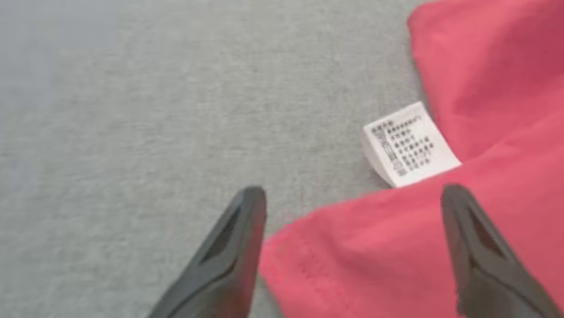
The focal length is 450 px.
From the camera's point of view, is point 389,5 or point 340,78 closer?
point 340,78

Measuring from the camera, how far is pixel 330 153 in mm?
177

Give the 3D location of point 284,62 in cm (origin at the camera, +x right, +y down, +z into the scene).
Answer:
(0.1, -4.7, 22.0)

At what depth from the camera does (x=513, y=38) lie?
18.0 centimetres

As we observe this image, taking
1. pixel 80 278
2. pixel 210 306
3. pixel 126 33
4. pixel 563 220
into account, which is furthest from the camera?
pixel 126 33

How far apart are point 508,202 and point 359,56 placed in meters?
0.118

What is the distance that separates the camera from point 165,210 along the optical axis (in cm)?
16.4

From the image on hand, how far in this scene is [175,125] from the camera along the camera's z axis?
19.3 cm

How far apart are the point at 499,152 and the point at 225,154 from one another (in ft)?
0.334

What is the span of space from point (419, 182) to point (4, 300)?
13.5 centimetres

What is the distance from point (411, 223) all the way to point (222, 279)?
7.1cm

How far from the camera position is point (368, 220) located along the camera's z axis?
14.0 cm

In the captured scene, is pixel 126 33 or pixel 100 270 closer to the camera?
pixel 100 270

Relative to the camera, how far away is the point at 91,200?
0.169m

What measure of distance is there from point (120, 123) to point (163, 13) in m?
0.092

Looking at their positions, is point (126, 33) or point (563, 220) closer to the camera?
point (563, 220)

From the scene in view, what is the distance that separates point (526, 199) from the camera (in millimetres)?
124

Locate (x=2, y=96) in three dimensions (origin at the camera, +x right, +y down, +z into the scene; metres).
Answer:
(-0.121, -0.027, 0.214)

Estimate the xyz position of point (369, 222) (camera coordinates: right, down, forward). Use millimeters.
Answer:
(28, 20, 140)

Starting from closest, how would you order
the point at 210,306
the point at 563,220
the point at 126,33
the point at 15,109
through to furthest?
the point at 210,306
the point at 563,220
the point at 15,109
the point at 126,33

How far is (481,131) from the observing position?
0.167 meters

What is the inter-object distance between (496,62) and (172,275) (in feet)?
0.491

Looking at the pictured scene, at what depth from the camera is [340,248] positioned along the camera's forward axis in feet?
0.440
